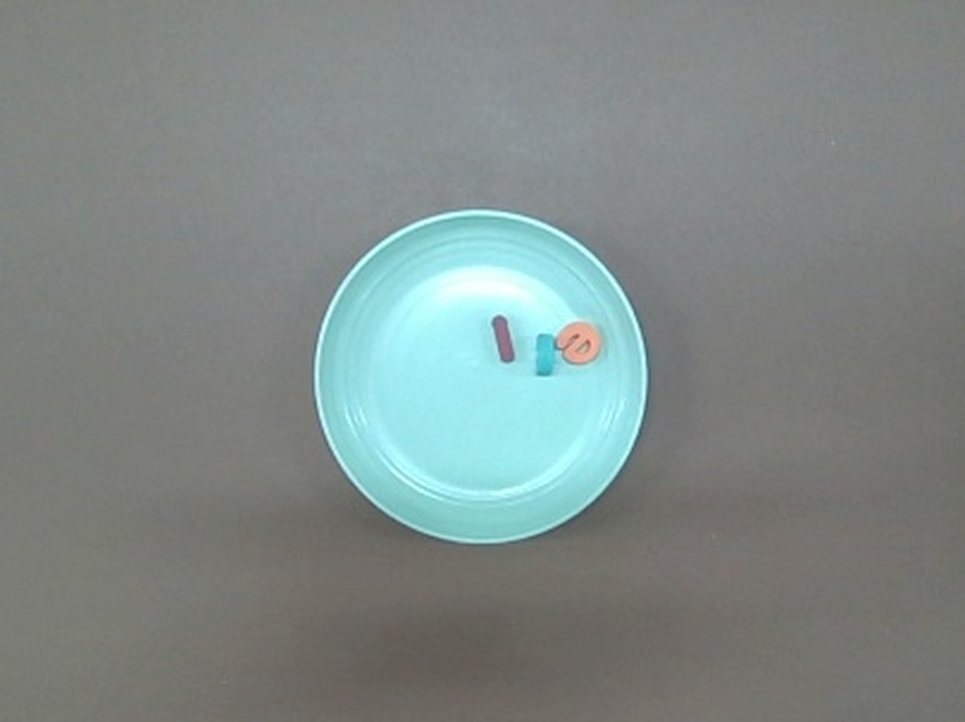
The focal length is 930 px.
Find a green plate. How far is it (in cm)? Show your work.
Position in the image: (477, 446)
Edges: (481, 210), (481, 542)
Size in the image = 542 - 210 = 332 px
Physical size ≈ 19.7 cm
Distance = focal length × physical size / size in the image = 930 × 19.7 / 332 = 55.2 cm
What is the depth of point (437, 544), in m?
0.59
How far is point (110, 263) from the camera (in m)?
0.56
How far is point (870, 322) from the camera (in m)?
0.57
